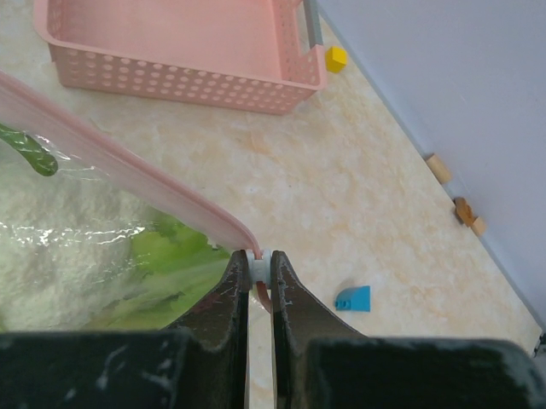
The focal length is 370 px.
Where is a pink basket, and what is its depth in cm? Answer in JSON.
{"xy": [212, 53], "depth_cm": 47.5}
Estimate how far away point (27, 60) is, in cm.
37.4
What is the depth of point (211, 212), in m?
0.15
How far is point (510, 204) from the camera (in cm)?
58.9
